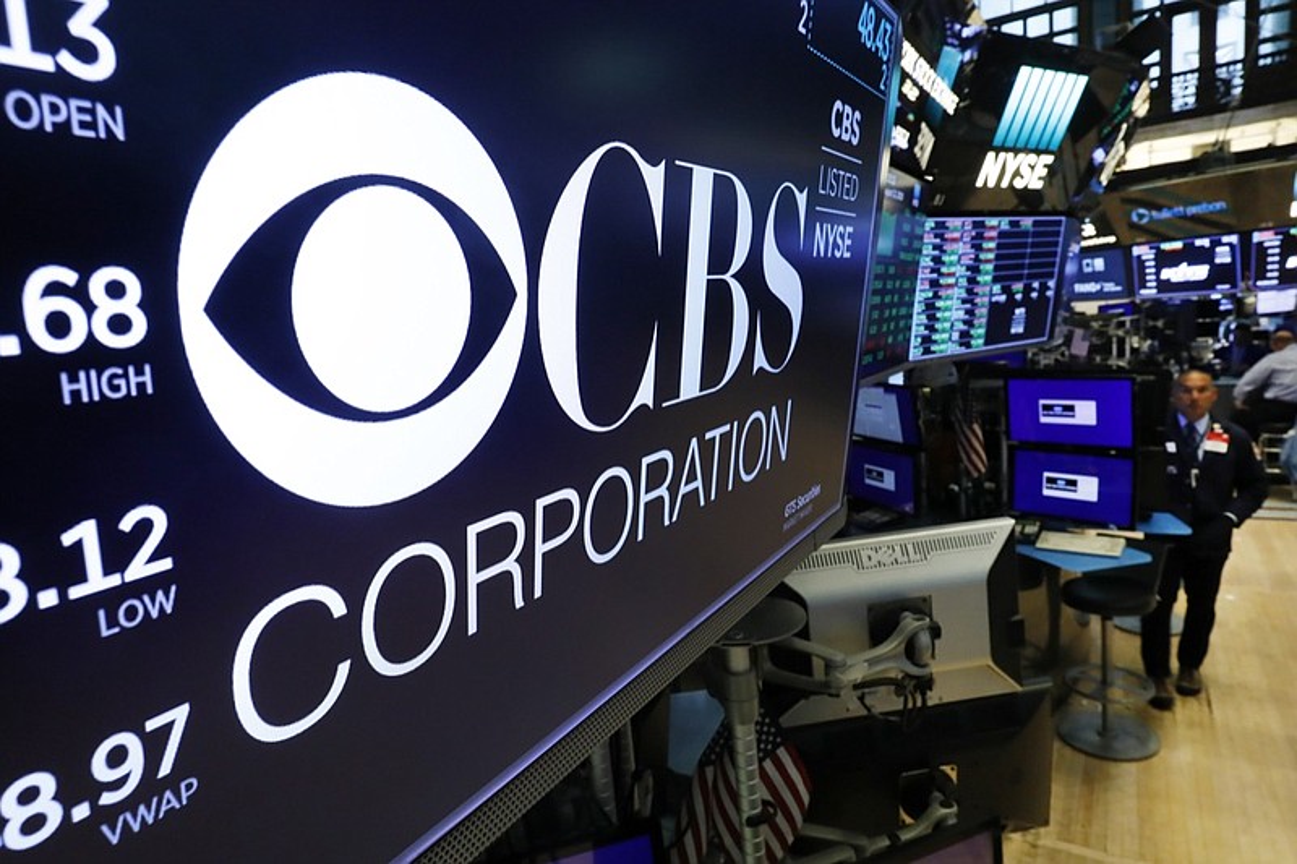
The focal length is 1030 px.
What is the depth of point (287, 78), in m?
1.52
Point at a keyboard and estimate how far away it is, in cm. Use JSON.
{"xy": [1080, 543], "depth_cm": 474.9}
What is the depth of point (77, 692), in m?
1.44
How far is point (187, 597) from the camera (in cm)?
149.7
